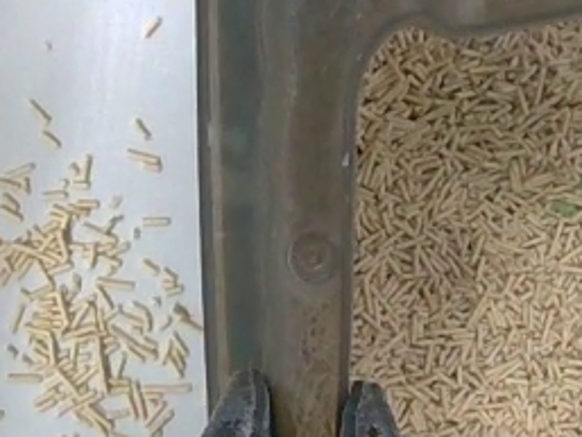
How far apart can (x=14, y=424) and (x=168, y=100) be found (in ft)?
0.29

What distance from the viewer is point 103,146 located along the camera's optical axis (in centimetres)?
22.5

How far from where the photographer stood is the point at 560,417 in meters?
0.23

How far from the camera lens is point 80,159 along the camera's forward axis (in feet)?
0.73

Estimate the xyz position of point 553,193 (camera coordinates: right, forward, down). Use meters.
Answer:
(0.069, 0.231, -0.006)

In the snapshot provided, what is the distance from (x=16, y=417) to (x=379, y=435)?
131 mm

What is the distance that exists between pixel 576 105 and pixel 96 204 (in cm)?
12.4

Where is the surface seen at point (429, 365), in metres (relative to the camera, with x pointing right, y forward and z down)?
(0.035, 0.223, 0.038)

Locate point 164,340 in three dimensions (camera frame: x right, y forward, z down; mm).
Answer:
(-32, 226, 31)

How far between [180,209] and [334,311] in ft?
0.32

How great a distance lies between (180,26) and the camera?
228 millimetres

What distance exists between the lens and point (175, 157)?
0.745 feet

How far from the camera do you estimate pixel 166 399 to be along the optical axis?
0.741 feet

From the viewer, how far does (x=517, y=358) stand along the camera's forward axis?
22.7 cm

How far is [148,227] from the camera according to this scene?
0.23m

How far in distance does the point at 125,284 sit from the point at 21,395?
0.04 meters

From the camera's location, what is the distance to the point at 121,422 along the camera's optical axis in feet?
0.73

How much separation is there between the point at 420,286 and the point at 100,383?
0.277 ft
